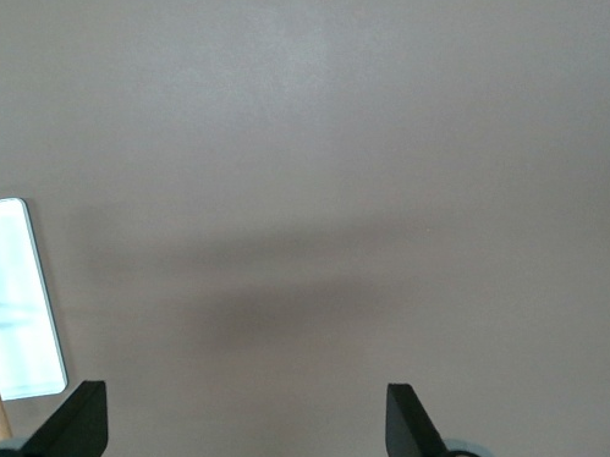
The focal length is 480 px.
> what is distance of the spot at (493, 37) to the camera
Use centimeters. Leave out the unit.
51.2
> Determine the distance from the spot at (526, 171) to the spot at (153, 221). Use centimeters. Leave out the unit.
42.6
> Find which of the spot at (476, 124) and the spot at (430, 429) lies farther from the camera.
spot at (476, 124)
